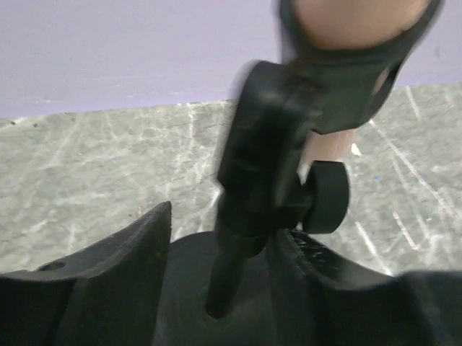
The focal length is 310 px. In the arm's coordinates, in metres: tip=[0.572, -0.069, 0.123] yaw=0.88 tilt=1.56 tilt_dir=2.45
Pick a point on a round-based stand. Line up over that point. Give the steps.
Round-based stand: at (187, 327)
Spot straight below the gripper: (207, 274)
Gap right in the picture: about -0.011 m
Gap up in the picture: about -0.034 m
Picture right, in the arm's axes = (cos(yaw), sin(yaw)) = (cos(0.88), sin(0.88)) = (0.637, 0.771)
Picture up, in the arm's axes = (-sin(yaw), cos(yaw)) = (-0.771, 0.637)
Move = gap right * picture right + gap up * picture up = -0.011 * (0.637, 0.771) + (-0.034) * (-0.771, 0.637) = (0.019, -0.030) m
Target = tip + move = (0.572, -0.069) + (0.019, -0.030) = (0.591, -0.099) m
Distance to move = sqrt(0.019^2 + (-0.030)^2) = 0.036 m
Already lined up (within 0.02 m)? 0.036 >= 0.02, so no
